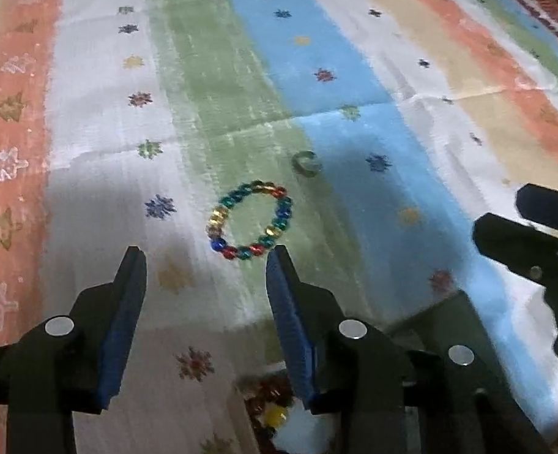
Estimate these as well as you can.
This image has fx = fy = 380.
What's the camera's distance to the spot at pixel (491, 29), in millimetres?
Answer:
Around 520 millimetres.
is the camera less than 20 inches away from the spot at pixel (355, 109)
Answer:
Yes.
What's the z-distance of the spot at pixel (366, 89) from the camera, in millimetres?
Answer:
Around 372 millimetres.
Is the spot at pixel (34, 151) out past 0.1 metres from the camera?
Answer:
Yes.
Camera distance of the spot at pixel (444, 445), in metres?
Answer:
Around 0.061 metres.
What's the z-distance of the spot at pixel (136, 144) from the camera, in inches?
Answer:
Around 11.5 inches.
